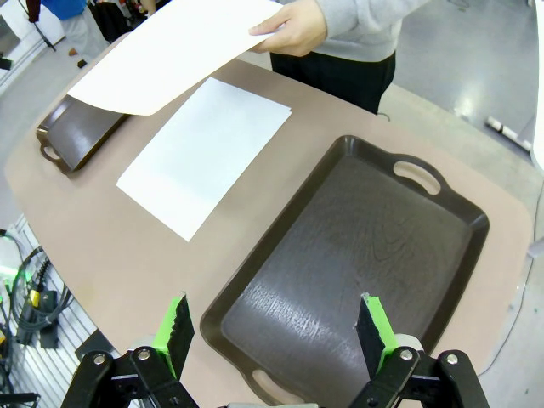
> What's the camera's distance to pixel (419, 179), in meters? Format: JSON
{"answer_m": 0.459}
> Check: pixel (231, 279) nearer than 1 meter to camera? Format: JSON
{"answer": true}
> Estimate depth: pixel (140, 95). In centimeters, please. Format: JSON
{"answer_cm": 34.1}
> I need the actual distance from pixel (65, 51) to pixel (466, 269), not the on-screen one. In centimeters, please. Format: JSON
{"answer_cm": 381.2}
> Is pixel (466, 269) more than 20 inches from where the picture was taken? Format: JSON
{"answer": false}
